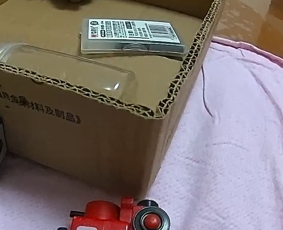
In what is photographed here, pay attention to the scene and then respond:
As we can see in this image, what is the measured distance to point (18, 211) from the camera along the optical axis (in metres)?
0.159

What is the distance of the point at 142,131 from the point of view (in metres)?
0.122

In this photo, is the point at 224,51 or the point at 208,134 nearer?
the point at 208,134

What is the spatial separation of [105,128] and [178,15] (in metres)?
0.238

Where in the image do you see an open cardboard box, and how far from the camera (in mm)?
(89, 118), 128 mm

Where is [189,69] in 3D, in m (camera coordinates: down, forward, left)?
(-0.024, 0.147, -0.025)

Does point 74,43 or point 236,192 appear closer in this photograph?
point 236,192

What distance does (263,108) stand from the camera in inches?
9.62

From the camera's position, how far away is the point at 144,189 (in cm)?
15.8

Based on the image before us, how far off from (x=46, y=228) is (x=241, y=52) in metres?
0.260

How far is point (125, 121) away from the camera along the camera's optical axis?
0.399 feet

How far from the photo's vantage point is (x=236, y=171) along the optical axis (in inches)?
7.67

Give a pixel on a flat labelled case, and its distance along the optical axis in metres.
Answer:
(133, 35), 0.245 metres

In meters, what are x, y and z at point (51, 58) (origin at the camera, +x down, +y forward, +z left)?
(-0.034, 0.163, 0.052)

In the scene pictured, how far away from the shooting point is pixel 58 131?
143 millimetres

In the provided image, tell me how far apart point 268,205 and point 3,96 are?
6.95 inches

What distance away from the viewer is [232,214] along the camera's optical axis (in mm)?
172

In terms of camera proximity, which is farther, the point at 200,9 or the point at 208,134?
the point at 200,9

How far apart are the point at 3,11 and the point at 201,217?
303mm

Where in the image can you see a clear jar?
[58,66]
